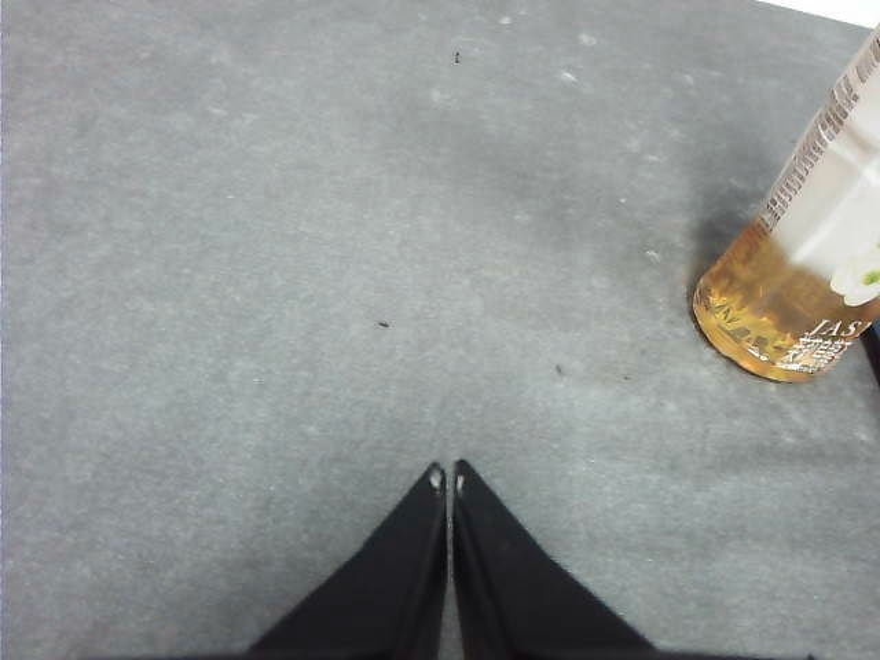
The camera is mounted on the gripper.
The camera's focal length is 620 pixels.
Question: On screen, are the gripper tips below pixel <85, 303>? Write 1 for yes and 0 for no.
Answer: 1.

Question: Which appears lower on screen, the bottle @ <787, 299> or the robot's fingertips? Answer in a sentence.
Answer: The robot's fingertips are lower in the picture.

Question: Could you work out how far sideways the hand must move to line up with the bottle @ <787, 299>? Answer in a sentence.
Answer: The left-right offset of the bottle @ <787, 299> with respect to the end effector is 0.127 metres right.

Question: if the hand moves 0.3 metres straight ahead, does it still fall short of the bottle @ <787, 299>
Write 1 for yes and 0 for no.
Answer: 0

